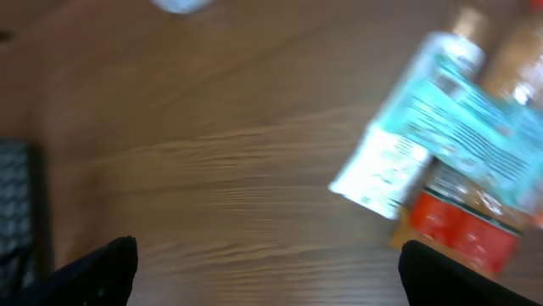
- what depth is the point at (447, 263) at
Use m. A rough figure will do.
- 0.07 m.
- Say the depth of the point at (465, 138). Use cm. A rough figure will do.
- 23 cm.
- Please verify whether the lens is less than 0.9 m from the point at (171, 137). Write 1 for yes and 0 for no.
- 1
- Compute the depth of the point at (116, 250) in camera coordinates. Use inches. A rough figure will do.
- 3 in.
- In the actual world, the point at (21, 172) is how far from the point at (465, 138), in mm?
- 776 mm.
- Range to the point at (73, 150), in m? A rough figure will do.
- 0.60 m.
